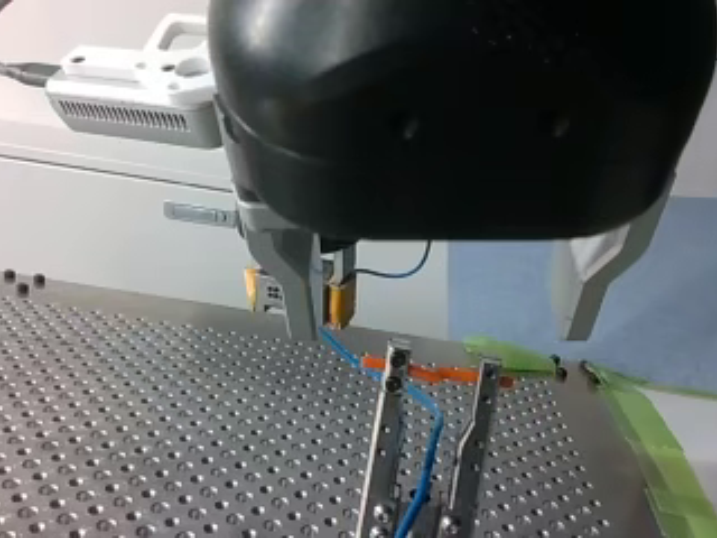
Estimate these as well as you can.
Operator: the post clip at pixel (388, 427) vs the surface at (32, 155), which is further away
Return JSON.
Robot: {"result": "surface at (32, 155)"}
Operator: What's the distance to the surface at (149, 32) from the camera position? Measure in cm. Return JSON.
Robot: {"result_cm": 129}
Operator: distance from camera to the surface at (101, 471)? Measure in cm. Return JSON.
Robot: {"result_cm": 39}
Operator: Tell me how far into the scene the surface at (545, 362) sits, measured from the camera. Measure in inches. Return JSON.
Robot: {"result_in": 25}
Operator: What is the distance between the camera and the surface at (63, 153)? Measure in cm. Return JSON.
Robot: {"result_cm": 112}
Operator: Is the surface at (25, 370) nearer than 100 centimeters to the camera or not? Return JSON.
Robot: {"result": true}
